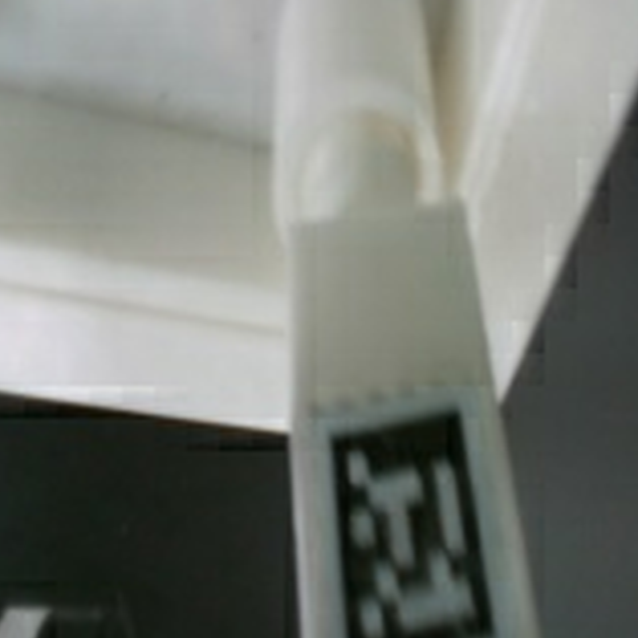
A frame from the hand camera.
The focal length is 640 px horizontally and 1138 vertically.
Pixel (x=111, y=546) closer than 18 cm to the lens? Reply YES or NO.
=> NO
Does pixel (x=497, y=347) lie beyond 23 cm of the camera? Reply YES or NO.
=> NO
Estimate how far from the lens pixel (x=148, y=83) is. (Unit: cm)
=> 14.5 cm
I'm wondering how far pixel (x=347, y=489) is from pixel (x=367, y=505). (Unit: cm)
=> 0.3 cm
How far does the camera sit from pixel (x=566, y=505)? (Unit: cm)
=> 23.3 cm
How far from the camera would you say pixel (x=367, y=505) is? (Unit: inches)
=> 3.6 in
